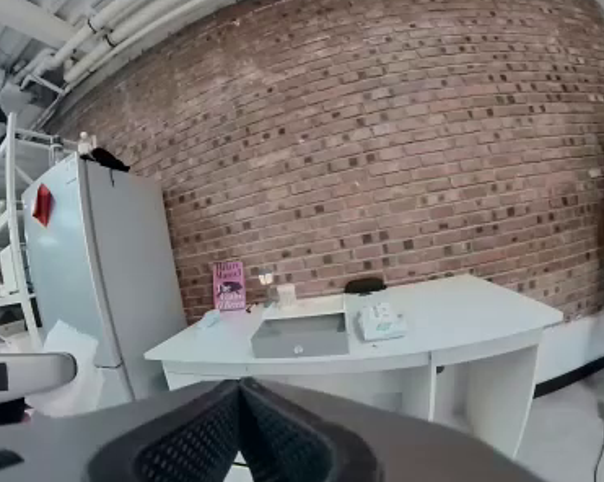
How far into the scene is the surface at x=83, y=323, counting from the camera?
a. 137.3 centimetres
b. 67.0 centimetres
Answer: b
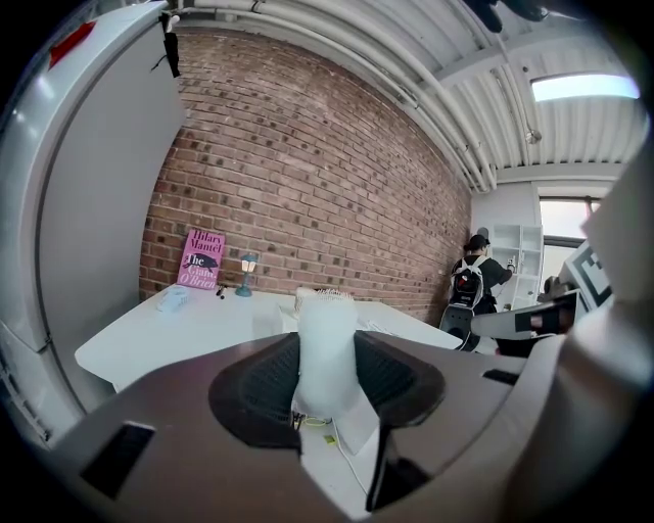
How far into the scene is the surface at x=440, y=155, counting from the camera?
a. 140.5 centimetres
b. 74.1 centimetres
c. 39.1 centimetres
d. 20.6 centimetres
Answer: a
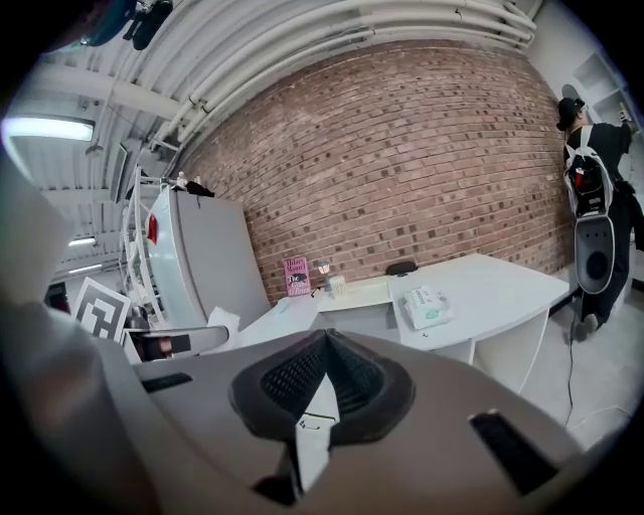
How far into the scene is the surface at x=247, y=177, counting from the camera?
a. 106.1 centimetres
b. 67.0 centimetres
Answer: a
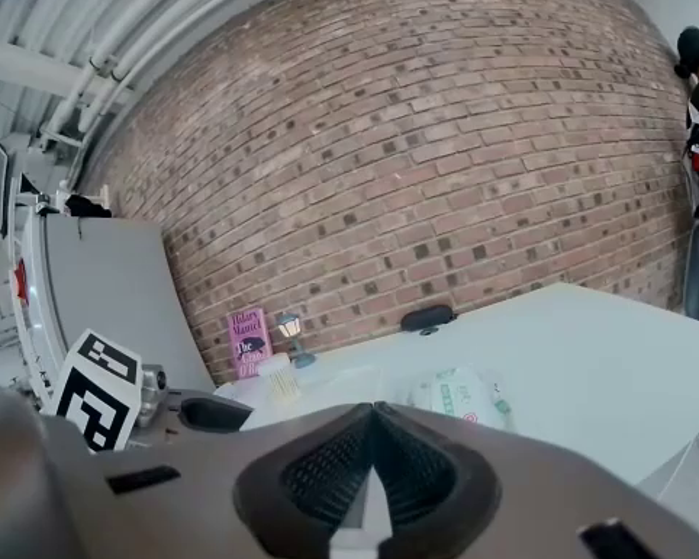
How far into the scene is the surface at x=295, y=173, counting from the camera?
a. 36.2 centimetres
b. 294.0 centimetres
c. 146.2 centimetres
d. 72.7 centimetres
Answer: d
